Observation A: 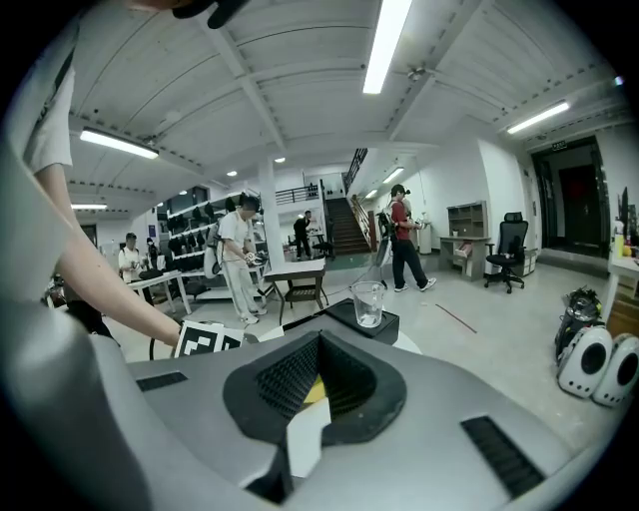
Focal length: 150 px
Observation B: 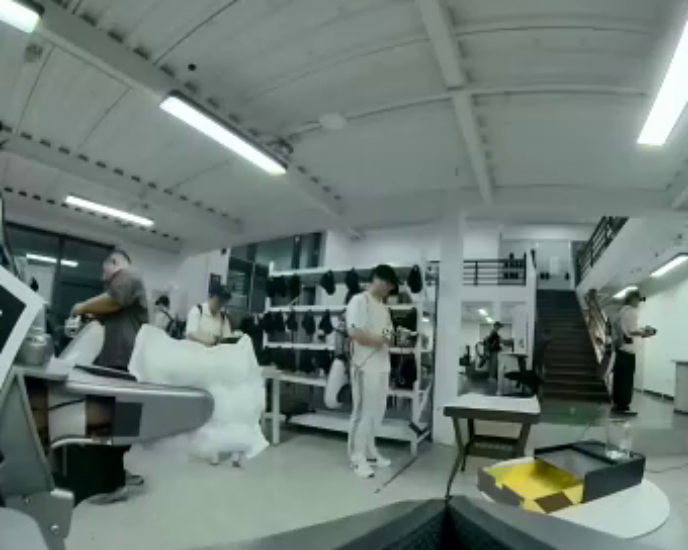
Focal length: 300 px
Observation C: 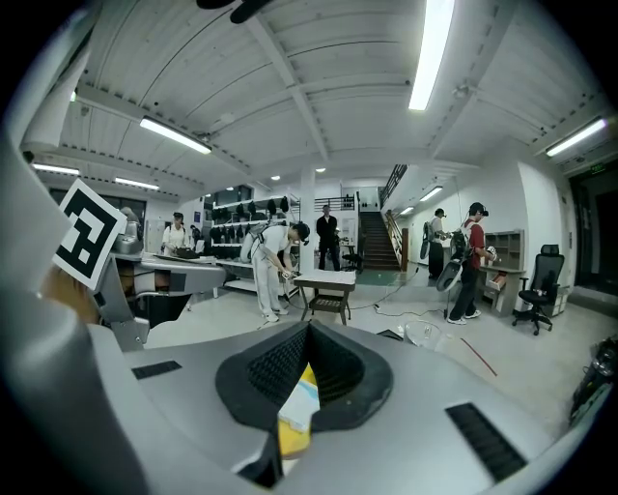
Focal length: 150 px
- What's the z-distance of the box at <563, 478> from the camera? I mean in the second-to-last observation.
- 0.50 m
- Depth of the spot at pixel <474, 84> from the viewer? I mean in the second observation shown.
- 1.90 m
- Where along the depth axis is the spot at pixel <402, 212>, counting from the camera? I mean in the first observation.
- 1.87 m
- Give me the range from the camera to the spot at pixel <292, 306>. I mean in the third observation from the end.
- 2.05 m
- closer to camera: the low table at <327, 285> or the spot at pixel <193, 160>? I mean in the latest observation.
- The low table at <327, 285>
